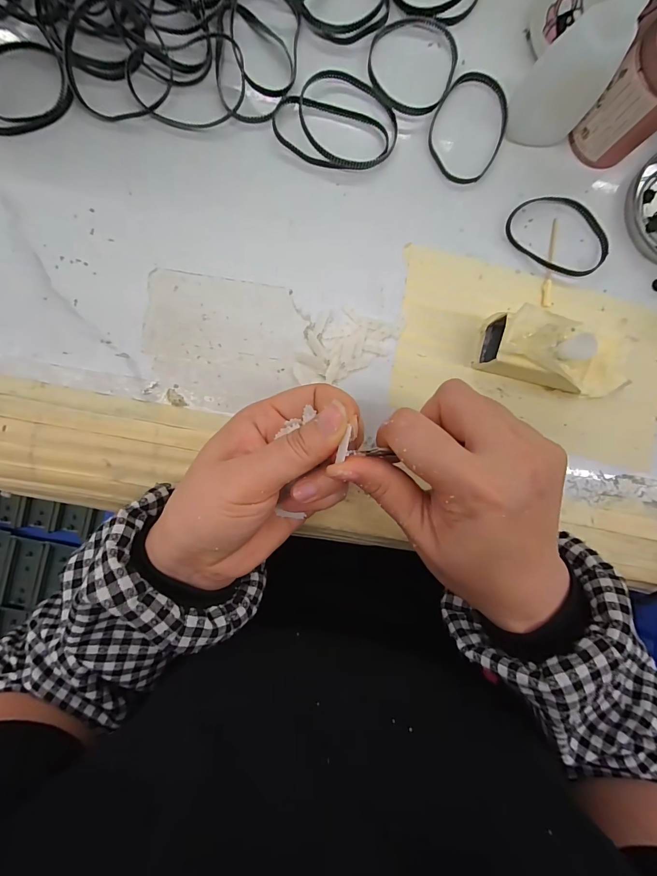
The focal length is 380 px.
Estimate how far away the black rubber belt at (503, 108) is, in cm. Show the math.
Edge pixels: (491, 76), (449, 181)
True span ≈ 7.4 cm
Span in the image = √((491 − 449)² + (181 − 76)²) = 113 px
Distance from the camera = focal length × true span ÷ span in the image = 380 × 7.4 ÷ 113 = 24.9 cm
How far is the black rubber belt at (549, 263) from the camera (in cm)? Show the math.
Edge pixels: (506, 237), (607, 237)
True span ≈ 6.8 cm
Span in the image = 607 − 506 = 101 px
Distance from the camera = focal length × true span ÷ span in the image = 380 × 6.8 ÷ 101 = 25.6 cm
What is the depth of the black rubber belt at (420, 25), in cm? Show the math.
Edge pixels: (412, 16), (412, 116)
True span ≈ 6.5 cm
Span in the image = 116 − 16 = 100 px
Distance from the camera = focal length × true span ÷ span in the image = 380 × 6.5 ÷ 100 = 24.7 cm
